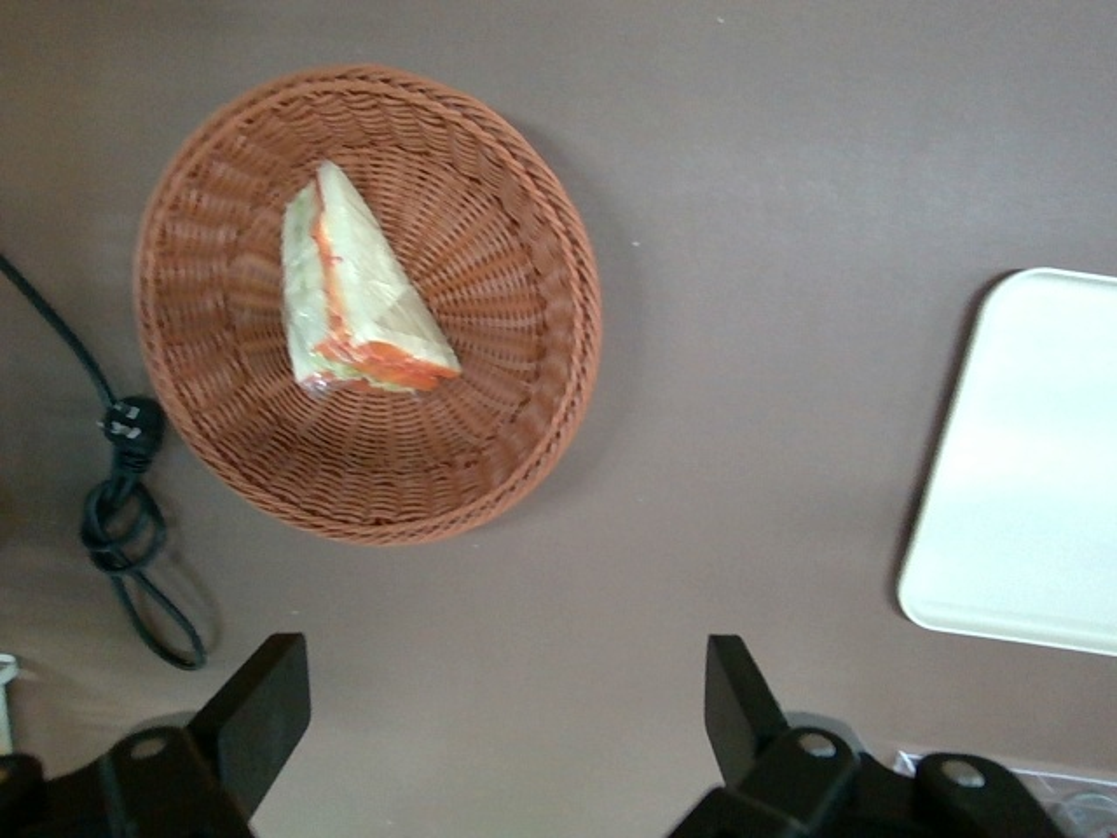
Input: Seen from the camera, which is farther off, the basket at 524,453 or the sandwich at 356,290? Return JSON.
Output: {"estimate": "basket"}
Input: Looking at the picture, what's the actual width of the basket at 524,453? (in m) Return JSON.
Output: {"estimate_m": 0.293}
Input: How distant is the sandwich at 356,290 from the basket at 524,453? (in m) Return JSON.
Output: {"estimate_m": 0.147}
